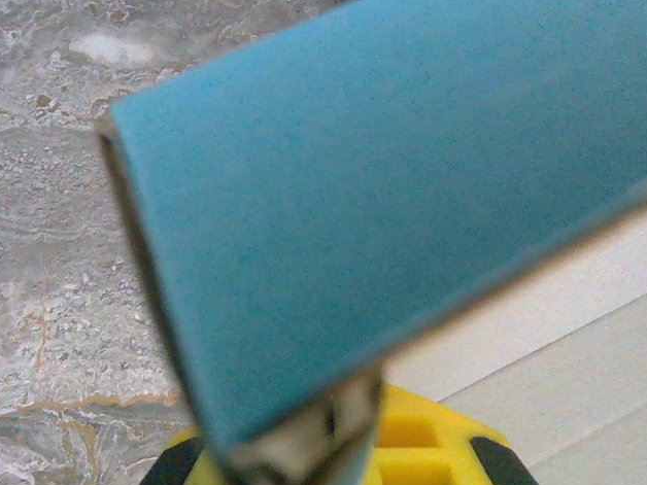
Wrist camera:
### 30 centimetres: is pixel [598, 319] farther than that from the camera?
no

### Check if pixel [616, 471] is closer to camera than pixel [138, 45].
yes

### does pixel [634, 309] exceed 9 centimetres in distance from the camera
yes

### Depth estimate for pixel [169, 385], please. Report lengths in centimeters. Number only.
14.4

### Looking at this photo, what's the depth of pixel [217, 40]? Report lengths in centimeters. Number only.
16.1

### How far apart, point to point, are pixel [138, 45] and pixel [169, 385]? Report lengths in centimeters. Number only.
13.3

